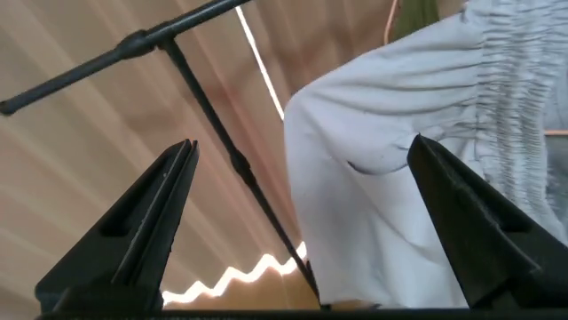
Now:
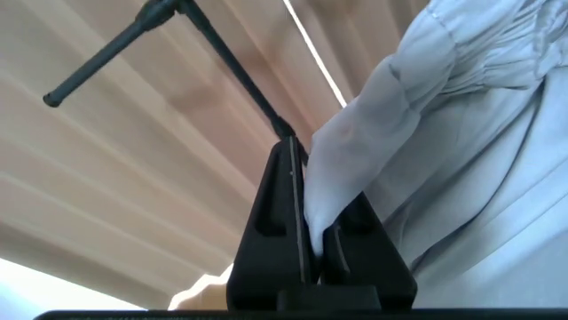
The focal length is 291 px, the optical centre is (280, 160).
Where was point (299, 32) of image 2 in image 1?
[261, 74]
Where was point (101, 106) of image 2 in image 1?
[48, 117]
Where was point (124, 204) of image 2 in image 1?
[54, 221]
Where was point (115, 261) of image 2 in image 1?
[27, 288]
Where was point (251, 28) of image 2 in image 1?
[217, 64]
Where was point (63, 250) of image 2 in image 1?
out of view
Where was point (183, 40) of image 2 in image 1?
[149, 65]
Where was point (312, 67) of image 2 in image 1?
[270, 105]
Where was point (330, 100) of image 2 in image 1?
[283, 136]
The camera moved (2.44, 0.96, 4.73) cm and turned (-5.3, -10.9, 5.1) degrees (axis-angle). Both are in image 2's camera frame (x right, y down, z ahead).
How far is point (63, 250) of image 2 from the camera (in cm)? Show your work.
In image 1: out of view, so can't triangulate
Estimated depth ≈ 119.7 cm
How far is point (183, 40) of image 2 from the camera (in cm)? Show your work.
In image 1: (149, 65)
Lens distortion: small
Corrected for the turn = (149, 65) rotated by (5.3, 10.9, -5.1) degrees = (199, 51)
Parallax in x = 199 − 183 = 16 px
Pixels from centre = 199 − 280 = -81 px
Depth = (focal length × move right − pixels from centre × move ahead) / parallax = (291 × 2.44 − (-81) × 4.73) / 16 = (710.04 − (-383.13)) / 16 = 1093.17 / 16 = 68.3 cm
